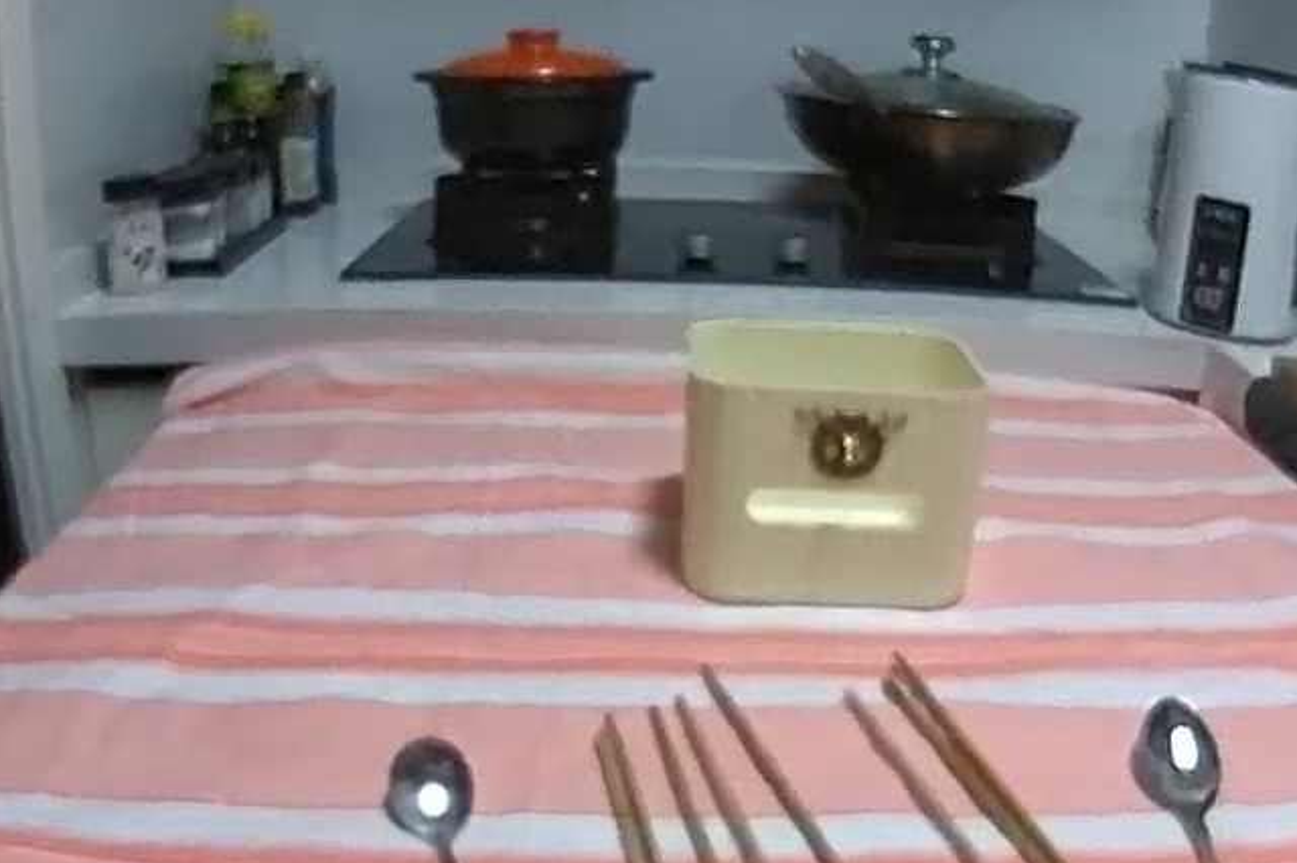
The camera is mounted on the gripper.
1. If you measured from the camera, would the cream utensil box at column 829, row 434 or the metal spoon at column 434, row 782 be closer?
The metal spoon
